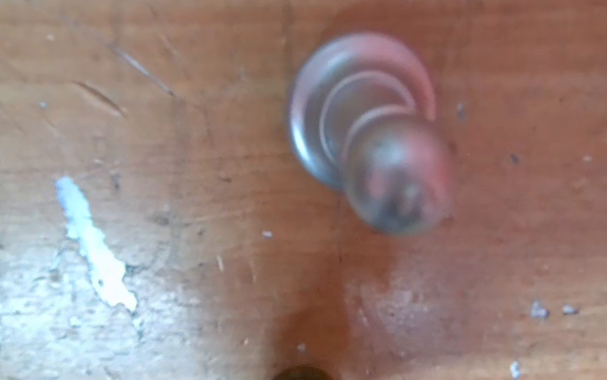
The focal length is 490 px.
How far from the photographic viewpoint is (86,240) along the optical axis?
94mm

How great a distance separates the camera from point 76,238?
9.4 cm

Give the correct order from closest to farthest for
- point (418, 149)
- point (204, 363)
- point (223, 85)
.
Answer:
point (418, 149) < point (223, 85) < point (204, 363)

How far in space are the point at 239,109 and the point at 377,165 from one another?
4.0 centimetres

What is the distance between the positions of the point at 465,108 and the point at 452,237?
0.024 m

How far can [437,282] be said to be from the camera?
0.101 m

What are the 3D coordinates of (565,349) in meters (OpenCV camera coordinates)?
(0.058, 0.033, 0.108)

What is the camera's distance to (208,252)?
9.6 centimetres

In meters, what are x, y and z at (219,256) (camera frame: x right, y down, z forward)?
(-0.017, 0.012, 0.097)

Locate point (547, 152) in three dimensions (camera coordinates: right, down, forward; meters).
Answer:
(0.046, -0.007, 0.092)

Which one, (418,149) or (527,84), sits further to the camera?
(527,84)

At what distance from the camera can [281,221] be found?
0.095 m

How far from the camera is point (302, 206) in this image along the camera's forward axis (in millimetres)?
94

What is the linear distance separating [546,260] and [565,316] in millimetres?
14

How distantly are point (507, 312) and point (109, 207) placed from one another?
84mm

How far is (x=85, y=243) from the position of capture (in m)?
0.094

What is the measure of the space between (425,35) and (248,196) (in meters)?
0.042

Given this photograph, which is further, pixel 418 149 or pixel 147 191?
pixel 147 191

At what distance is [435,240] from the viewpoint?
0.097 m

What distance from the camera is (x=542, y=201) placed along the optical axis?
0.096 metres

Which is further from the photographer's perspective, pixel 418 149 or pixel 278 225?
pixel 278 225

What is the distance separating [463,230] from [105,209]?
70mm

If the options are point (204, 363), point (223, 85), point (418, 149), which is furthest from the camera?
point (204, 363)
